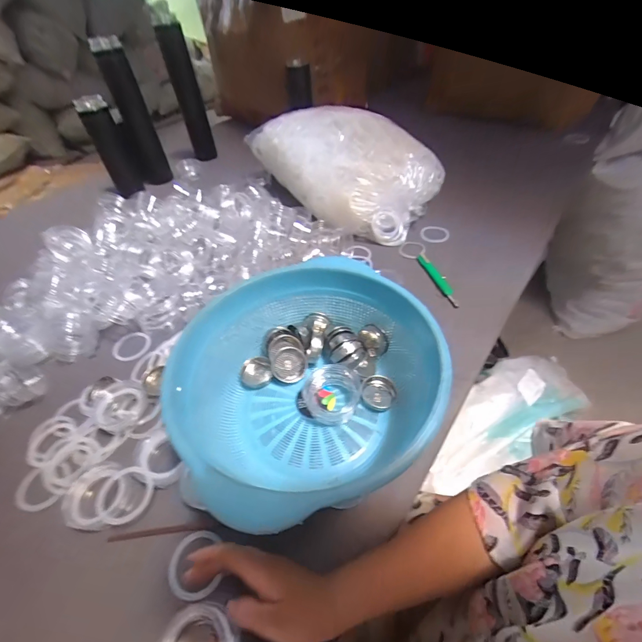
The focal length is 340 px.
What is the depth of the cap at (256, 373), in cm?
45.6
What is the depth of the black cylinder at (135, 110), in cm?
86.3
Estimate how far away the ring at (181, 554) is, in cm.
35.2
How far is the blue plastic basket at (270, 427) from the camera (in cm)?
40.6
